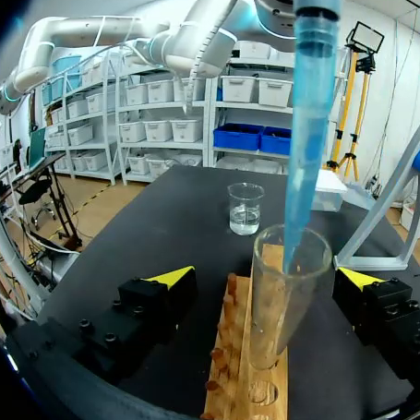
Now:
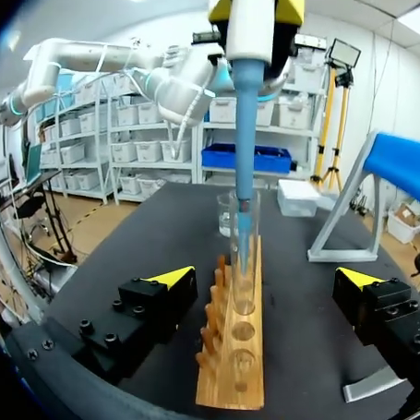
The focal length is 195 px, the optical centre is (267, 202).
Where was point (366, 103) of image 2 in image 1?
[386, 91]
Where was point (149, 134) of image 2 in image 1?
[159, 113]
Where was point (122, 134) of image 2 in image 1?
[131, 113]
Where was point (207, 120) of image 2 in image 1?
[220, 99]
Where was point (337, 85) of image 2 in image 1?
[357, 69]
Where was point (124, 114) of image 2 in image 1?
[133, 94]
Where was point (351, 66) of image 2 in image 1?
[373, 51]
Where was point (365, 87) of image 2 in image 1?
[385, 74]
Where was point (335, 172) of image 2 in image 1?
[352, 158]
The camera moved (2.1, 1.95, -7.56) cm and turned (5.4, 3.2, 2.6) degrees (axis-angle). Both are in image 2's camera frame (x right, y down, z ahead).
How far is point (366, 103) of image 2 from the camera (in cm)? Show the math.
In image 1: (386, 91)
Lens distortion: too large to triangulate
Depth by eye ≈ 205.6 cm
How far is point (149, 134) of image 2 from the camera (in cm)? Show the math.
In image 1: (159, 113)
Lens distortion: too large to triangulate
Depth by eye ≈ 207.6 cm
